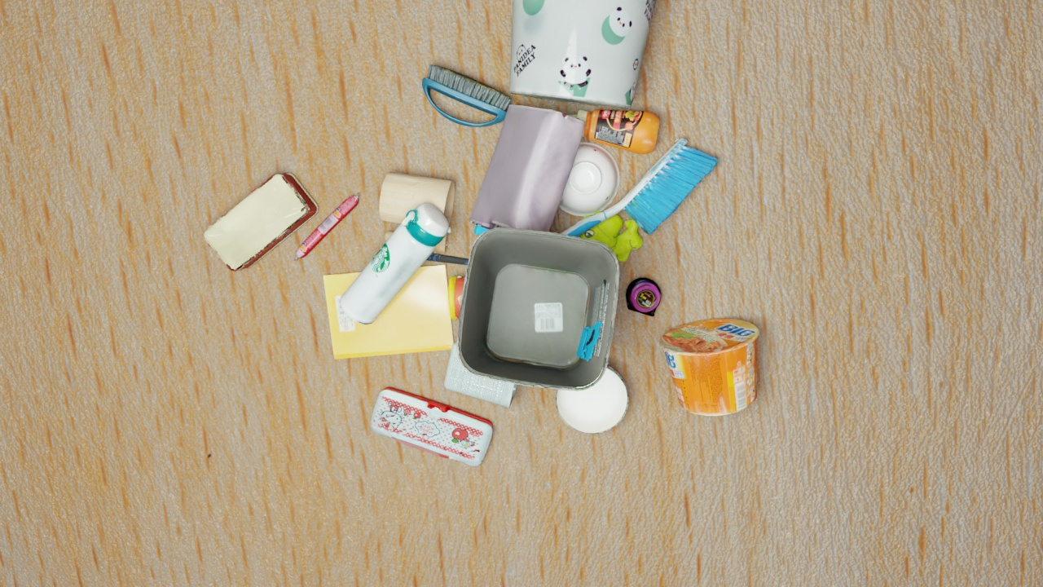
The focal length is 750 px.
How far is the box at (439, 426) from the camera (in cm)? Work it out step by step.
Edge pixels: (374, 405), (489, 445)
True size ~ 20.4 cm
Apparent size = sqrt((489 - 374)**2 + (445 - 405)**2) = 122 px
Distance = focal length * true size / apparent size = 750 * 20.4 / 122 = 125.4 cm
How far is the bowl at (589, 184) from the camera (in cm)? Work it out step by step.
Edge pixels: (600, 146), (576, 216)
True size ~ 11.6 cm
Apparent size = sqrt((600 - 576)**2 + (216 - 146)**2) = 74 px
Distance = focal length * true size / apparent size = 750 * 11.6 / 74 = 117.6 cm
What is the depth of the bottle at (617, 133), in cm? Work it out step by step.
Edge pixels: (576, 116), (659, 120)
True size ~ 13.1 cm
Apparent size = sqrt((659 - 576)**2 + (120 - 116)**2) = 83 px
Distance = focal length * true size / apparent size = 750 * 13.1 / 83 = 118.4 cm
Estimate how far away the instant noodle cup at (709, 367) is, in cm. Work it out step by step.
Edge pixels: (660, 344), (756, 344)
True size ~ 15.1 cm
Apparent size = 756 - 660 = 96 px
Distance = focal length * true size / apparent size = 750 * 15.1 / 96 = 118.0 cm
